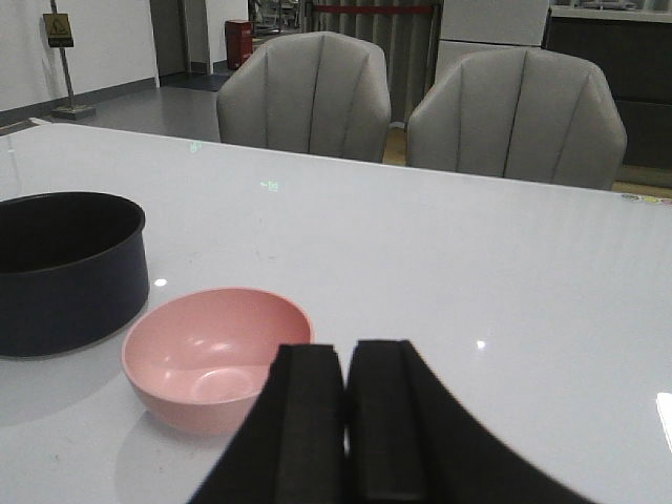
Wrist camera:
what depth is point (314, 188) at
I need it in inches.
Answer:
31.8 in, roughly.
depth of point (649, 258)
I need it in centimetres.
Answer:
I'd say 63.1 cm.
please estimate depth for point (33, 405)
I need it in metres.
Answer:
0.386 m from the camera.
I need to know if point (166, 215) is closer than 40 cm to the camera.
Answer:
No.
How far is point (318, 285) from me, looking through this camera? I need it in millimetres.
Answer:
Maybe 554 mm.
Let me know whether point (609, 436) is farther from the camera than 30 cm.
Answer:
Yes.
